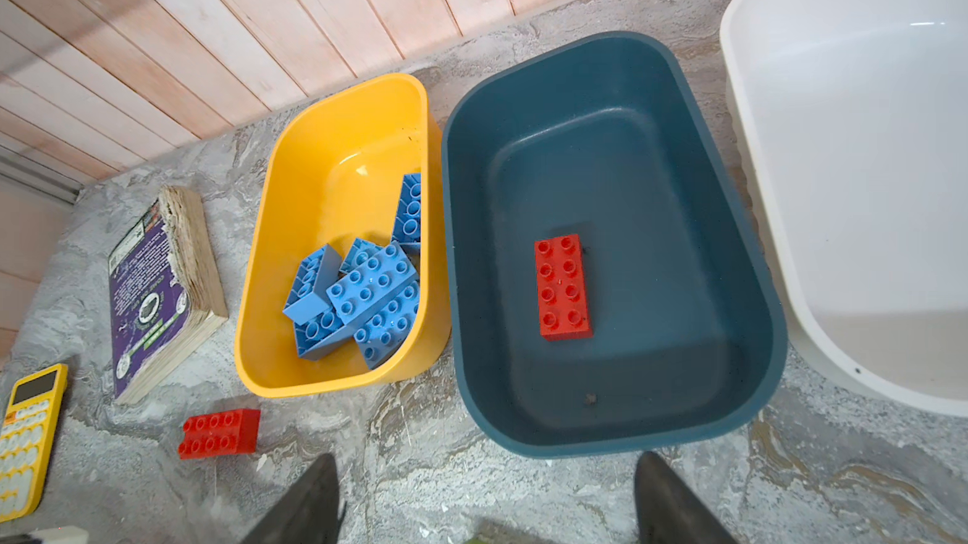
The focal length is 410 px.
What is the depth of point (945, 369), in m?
0.206
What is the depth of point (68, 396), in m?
0.467
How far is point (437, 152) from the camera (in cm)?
32.7
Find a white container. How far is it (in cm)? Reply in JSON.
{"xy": [915, 52], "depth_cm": 26.5}
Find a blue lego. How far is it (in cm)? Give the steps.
Pixel: (305, 306)
Endpoints: (300, 324), (329, 245)
Size in the image = sqrt((329 - 300)^2 + (324 - 245)^2) = 84 px
Physical size ≈ 6.8 cm
Distance from the camera = focal length * physical size / size in the image = 410 * 6.8 / 84 = 33.2 cm
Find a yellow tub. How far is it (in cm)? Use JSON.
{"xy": [362, 136], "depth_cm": 41.2}
